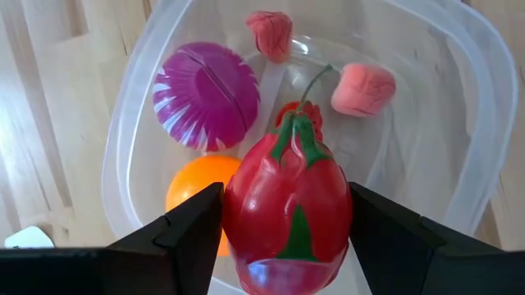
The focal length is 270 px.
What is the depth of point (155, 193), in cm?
17.0
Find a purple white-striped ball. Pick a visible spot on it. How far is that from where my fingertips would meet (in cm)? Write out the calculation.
Where the fingertips would meet: pixel (289, 196), depth: about 11.0 cm
Purple white-striped ball: pixel (207, 97), depth: about 12.0 cm
Ahead = object depth - fingertip depth = 12.0 - 11.0 = 1.0 cm
Right of the fingertips: about -3.6 cm
Down from the fingertips: about -4.3 cm
Straight-line distance = sqrt(ahead^2 + right^2 + down^2) = sqrt(1.0^2 + (-3.6)^2 + (-4.3)^2) = 5.7 cm
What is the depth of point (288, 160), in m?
0.079
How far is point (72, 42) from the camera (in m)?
0.172
